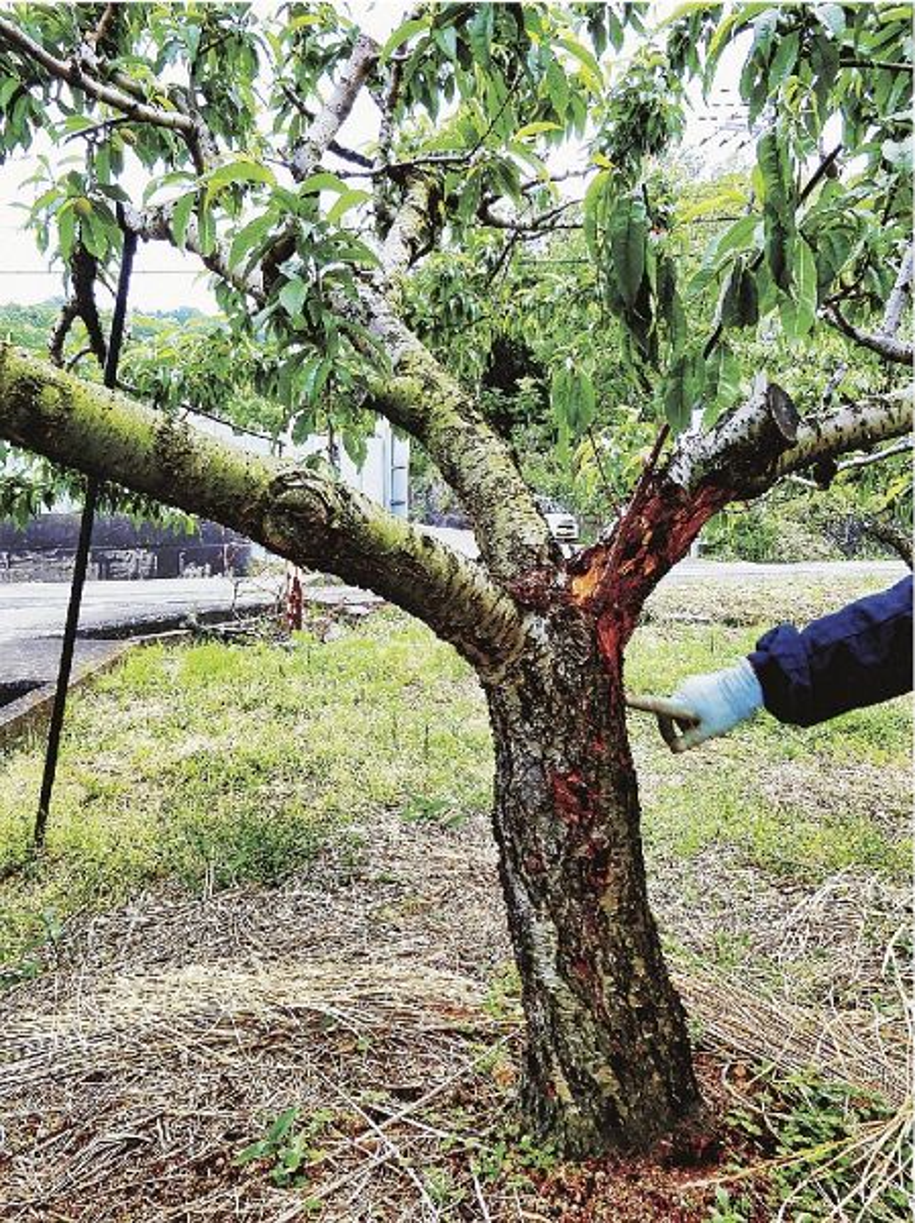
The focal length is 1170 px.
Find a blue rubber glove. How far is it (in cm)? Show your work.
Location: (704, 706)
Edges: (659, 724), (759, 685)
Size in the image = √((759 − 659)² + (724 − 685)²) = 107 px
Physical size ≈ 12.0 cm
Depth = focal length × physical size / size in the image = 1170 × 12.0 / 107 = 131.2 cm
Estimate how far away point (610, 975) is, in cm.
130.8
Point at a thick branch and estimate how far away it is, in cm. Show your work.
Location: (459, 445)
Edges: (361, 286), (536, 567)
Size in the image = √((536 − 361)² + (567 − 286)²) = 331 px
Physical size ≈ 41.5 cm
Depth = focal length × physical size / size in the image = 1170 × 41.5 / 331 = 146.7 cm
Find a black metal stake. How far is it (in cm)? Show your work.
Location: (78, 561)
Edges: (35, 842), (133, 237)
Size in the image = √((133 − 35)² + (842 − 237)²) = 613 px
Physical size ≈ 122.3 cm
Depth = focal length × physical size / size in the image = 1170 × 122.3 / 613 = 233.4 cm
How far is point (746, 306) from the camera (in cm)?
98.6
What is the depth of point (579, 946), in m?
1.301
